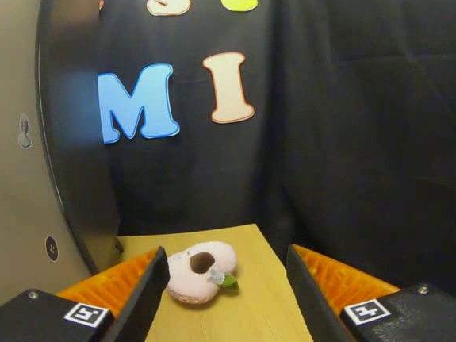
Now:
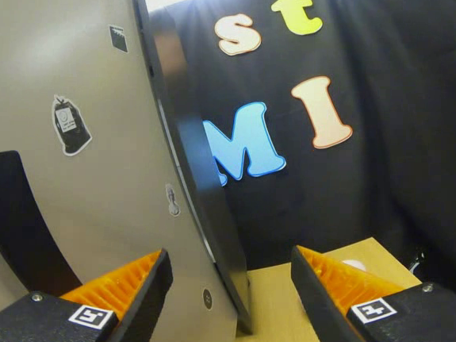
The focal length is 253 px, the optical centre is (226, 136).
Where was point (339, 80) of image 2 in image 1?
[253, 60]
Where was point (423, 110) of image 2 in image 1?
[332, 105]
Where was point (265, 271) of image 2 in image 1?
[142, 240]
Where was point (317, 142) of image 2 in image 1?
[216, 115]
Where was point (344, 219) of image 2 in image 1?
[230, 200]
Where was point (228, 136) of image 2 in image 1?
[129, 92]
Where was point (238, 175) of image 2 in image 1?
[130, 134]
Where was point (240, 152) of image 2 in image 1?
[137, 111]
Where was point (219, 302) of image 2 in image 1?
[67, 255]
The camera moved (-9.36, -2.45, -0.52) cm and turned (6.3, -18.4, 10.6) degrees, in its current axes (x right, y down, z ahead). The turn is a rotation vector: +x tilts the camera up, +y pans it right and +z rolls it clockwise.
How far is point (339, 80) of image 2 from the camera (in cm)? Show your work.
Match in image 1: (253, 60)
Lens distortion: too large to triangulate
Depth by eye: about 91.3 cm
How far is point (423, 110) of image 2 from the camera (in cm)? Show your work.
Match in image 1: (332, 105)
Lens distortion: too large to triangulate
Depth by eye: about 65.9 cm
